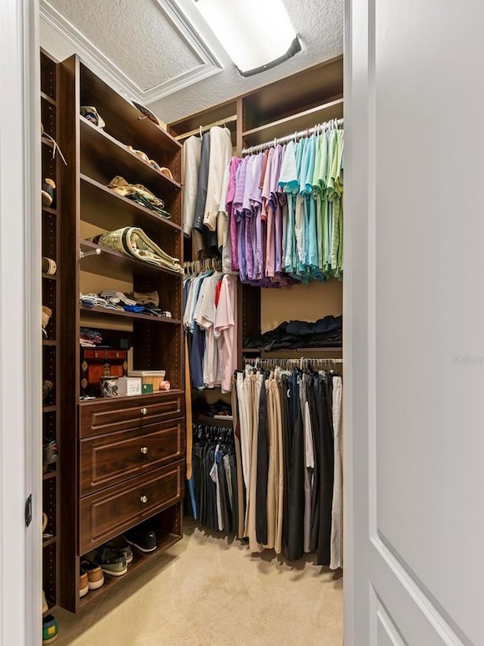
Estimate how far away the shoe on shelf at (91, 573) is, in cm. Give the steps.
Endpoints: (85, 558), (98, 589)
Actual size ≈ 15.4 cm
Size in the image = √((98 − 85)² + (589 − 558)²) = 34 px
Focal length ≈ 360 px
Depth = focal length × actual size / size in the image = 360 × 15.4 / 34 = 163.1 cm
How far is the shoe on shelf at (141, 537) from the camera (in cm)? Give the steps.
Endpoints: (125, 539), (157, 539)
Actual size ≈ 18.1 cm
Size in the image = 157 − 125 = 32 px
Depth = focal length × actual size / size in the image = 360 × 18.1 / 32 = 203.6 cm
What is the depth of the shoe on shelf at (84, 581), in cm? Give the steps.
Endpoints: (81, 567), (81, 598)
Actual size ≈ 13.9 cm
Size in the image = 598 − 567 = 31 px
Depth = focal length × actual size / size in the image = 360 × 13.9 / 31 = 161.4 cm
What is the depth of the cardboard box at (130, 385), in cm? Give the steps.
Endpoints: (117, 386), (141, 386)
Actual size ≈ 12.6 cm
Size in the image = 141 − 117 = 24 px
Depth = focal length × actual size / size in the image = 360 × 12.6 / 24 = 189.0 cm
